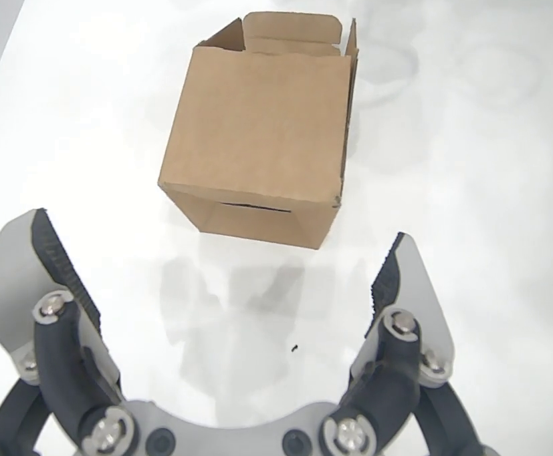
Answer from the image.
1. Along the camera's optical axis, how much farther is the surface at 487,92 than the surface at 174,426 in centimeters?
About 18.5 cm
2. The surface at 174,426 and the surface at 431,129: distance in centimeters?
About 24.3 cm
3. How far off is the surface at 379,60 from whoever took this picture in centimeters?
About 25.2 cm
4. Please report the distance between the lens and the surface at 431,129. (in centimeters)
About 23.5 cm
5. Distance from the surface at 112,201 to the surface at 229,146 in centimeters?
About 12.7 cm
